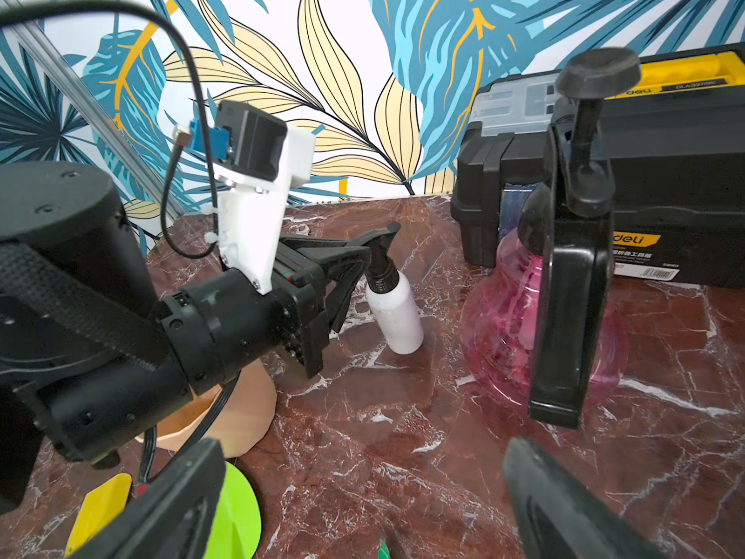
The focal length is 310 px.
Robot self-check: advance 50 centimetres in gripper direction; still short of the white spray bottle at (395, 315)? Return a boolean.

False

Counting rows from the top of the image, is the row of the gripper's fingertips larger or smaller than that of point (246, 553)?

Smaller

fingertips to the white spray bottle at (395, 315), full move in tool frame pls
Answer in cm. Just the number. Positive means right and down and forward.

[+3.2, +9.8, +22.0]

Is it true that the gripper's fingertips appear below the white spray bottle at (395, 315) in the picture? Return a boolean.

True

